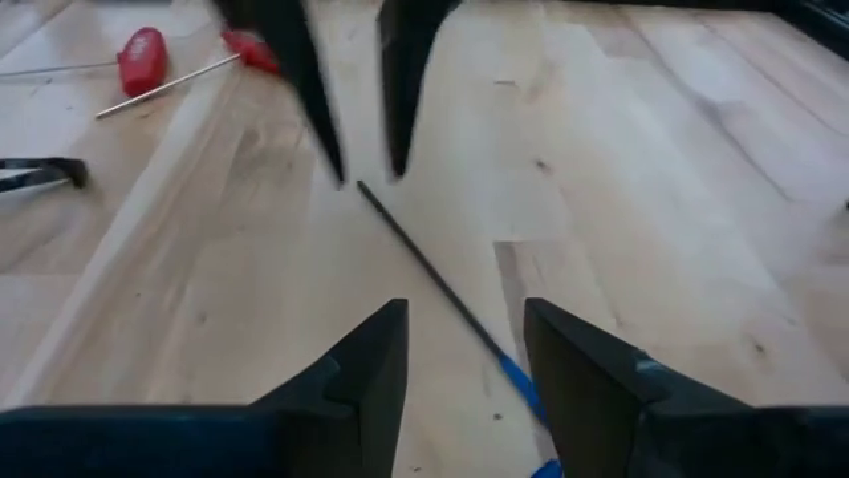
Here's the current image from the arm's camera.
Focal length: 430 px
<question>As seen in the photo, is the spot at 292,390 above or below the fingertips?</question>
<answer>below</answer>
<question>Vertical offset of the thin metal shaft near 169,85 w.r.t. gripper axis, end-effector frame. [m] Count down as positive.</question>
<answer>-0.054</answer>
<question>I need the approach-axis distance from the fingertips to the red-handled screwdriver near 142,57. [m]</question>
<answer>0.198</answer>
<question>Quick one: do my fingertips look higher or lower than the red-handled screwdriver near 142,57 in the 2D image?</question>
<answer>lower</answer>
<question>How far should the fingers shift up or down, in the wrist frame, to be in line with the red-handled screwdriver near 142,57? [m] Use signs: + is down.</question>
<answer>-0.071</answer>
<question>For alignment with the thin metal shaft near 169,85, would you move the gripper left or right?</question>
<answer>left</answer>
